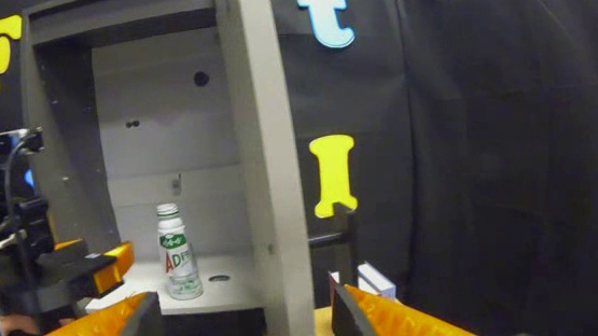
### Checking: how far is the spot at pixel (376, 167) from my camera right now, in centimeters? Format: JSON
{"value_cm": 110.9}

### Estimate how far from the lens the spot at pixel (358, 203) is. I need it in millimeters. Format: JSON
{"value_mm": 1107}

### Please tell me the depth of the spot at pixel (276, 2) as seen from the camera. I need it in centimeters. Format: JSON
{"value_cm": 96.7}

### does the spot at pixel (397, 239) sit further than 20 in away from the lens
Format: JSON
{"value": true}

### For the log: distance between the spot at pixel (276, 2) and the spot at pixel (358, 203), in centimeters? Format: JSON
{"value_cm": 77.1}

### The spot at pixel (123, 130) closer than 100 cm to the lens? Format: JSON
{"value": true}

